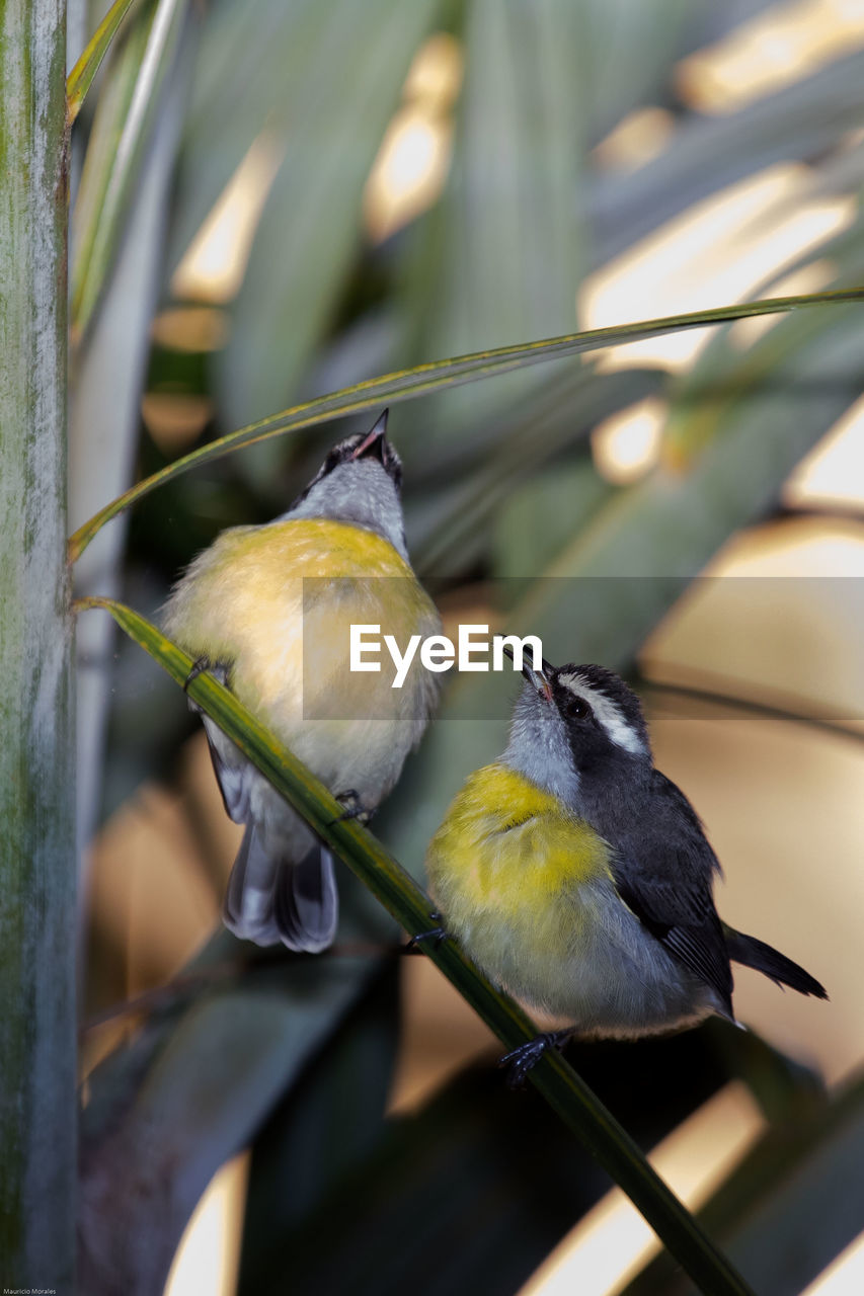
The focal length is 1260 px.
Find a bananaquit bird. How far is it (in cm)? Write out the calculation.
Pixel: (308, 675)
Edges: (272, 944), (338, 442)
Apparent size = √((338 − 272)² + (944 − 442)²) = 506 px
True size ≈ 10.0 cm
Depth = focal length × true size ÷ apparent size = 1260 × 10.0 ÷ 506 = 24.9 cm
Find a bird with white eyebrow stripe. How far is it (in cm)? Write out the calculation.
Pixel: (587, 873)
Edges: (526, 666), (654, 1032)
Apparent size = √((654 − 526)² + (1032 − 666)²) = 388 px
True size ≈ 7.4 cm
Depth = focal length × true size ÷ apparent size = 1260 × 7.4 ÷ 388 = 24.0 cm
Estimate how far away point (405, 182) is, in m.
0.296
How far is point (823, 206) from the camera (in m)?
0.278
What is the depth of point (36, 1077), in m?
0.225
